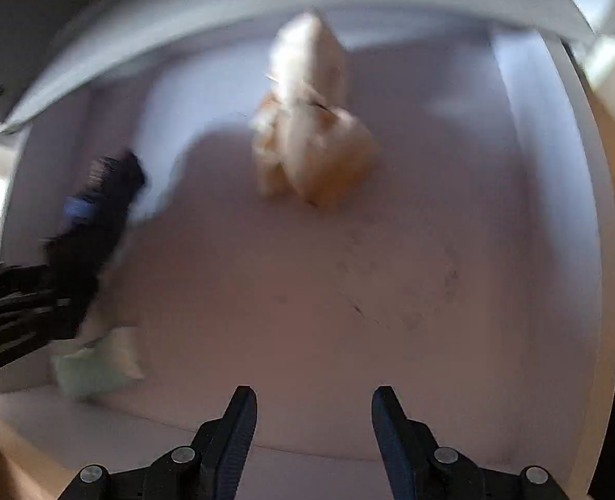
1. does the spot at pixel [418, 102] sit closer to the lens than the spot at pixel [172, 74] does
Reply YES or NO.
YES
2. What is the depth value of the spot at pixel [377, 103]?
That's 22.3 centimetres.
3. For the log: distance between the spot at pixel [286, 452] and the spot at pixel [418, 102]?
I'd say 27.3 centimetres.
